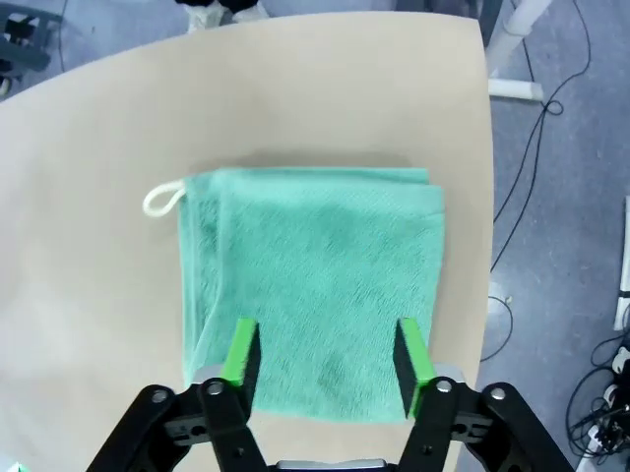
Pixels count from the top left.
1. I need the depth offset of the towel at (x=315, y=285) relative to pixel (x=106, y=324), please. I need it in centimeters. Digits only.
-7.0
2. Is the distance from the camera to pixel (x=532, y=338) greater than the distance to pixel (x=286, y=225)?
Yes.
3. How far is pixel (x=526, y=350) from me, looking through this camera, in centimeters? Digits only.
109.3
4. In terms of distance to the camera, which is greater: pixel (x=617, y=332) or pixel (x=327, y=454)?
pixel (x=617, y=332)
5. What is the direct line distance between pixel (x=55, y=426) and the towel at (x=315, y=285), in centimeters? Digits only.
42.7
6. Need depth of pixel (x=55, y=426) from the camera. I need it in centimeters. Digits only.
33.9
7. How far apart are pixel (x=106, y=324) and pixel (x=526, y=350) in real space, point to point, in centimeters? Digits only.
128.0
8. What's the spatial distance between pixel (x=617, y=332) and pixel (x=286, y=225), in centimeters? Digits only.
148.1
